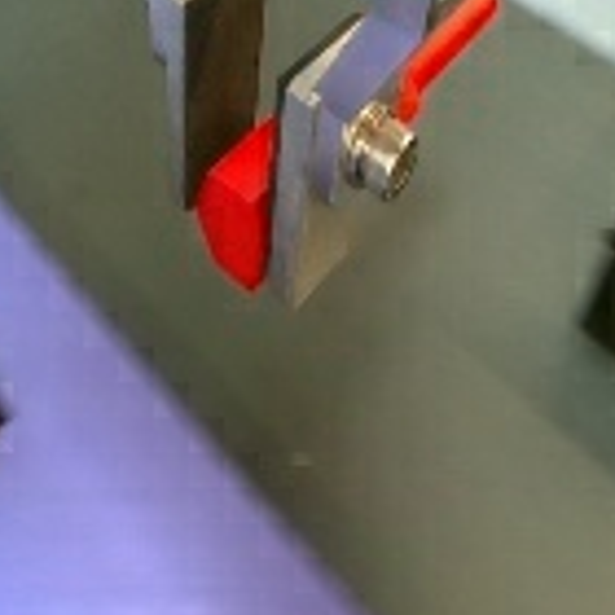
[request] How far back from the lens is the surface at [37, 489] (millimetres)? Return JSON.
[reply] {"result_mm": 117}
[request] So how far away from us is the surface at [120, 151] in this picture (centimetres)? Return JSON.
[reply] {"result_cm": 23.8}
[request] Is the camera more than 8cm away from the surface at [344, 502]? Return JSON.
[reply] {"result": true}
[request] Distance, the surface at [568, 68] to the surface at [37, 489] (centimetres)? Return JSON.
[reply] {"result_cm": 23.1}
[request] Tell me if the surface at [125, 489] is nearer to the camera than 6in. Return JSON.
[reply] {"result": true}
